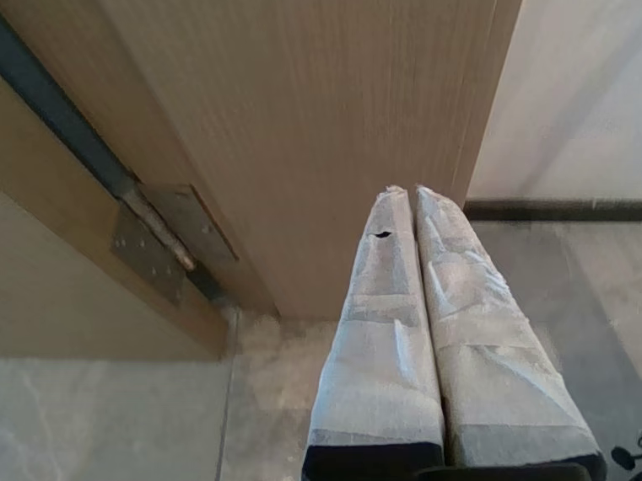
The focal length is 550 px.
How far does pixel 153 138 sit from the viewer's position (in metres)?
0.367

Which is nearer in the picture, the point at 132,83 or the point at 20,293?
the point at 132,83

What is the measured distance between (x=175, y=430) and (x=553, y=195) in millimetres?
565

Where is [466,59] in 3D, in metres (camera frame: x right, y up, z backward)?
(0.073, 0.091, -0.269)

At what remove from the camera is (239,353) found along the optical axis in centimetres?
71.0

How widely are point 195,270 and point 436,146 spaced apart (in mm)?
337

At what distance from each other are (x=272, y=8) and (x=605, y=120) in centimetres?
44.4

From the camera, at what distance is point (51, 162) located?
34.7cm

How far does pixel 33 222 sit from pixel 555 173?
0.569m

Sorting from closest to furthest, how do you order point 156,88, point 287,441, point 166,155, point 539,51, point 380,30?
point 380,30
point 156,88
point 166,155
point 539,51
point 287,441

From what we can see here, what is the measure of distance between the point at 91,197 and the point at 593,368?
1.994 feet

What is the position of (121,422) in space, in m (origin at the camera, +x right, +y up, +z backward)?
(-0.239, -0.219, -0.683)

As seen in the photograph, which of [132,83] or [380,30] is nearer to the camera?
[380,30]

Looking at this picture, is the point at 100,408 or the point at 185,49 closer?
the point at 185,49

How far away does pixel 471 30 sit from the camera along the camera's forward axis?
252 millimetres

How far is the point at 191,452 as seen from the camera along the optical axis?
66.1 centimetres

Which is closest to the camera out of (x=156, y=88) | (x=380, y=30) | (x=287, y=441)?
(x=380, y=30)

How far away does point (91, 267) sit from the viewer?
40.5cm

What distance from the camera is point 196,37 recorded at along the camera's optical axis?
0.272m

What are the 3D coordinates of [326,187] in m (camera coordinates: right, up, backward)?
(0.005, 0.038, -0.399)

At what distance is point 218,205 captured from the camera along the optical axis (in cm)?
44.4

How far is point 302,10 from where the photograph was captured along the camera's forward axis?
25.0cm

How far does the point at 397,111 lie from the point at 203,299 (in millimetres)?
385
